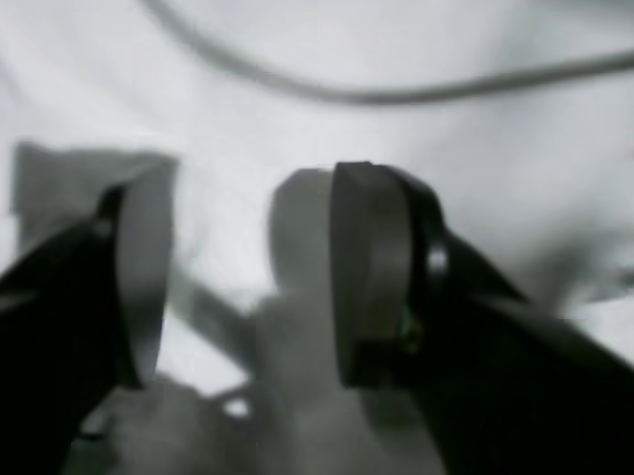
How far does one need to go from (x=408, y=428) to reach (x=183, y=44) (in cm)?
13.8

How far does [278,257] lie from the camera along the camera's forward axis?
0.535ft

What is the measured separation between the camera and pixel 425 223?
0.088m

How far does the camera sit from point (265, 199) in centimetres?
16.3

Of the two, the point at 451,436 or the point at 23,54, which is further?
the point at 23,54

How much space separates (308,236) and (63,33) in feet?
0.325

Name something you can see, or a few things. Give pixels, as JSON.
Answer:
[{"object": "grey cable", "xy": [363, 93]}]

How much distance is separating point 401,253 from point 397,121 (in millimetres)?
88

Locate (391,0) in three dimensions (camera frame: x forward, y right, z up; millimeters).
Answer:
(164, 22, 73)

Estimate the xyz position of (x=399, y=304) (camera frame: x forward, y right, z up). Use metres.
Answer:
(0.089, 0.013, -0.011)

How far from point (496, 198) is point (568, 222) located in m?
0.023

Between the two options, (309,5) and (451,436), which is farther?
(309,5)

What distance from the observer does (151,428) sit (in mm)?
162

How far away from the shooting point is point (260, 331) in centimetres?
16.3

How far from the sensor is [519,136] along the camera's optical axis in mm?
169

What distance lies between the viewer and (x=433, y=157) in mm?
167

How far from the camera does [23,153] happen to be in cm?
15.5
